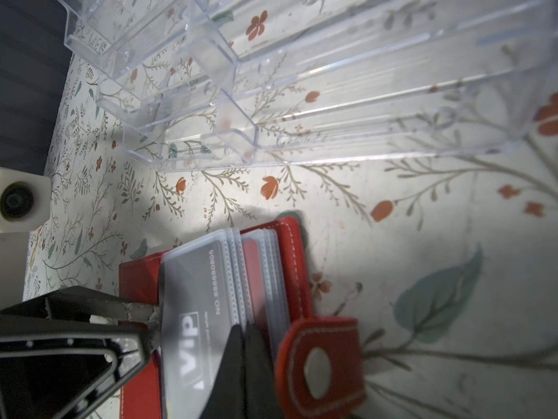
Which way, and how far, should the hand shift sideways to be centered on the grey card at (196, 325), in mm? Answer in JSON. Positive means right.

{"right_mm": -24}

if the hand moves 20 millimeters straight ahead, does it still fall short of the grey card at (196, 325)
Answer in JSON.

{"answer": false}

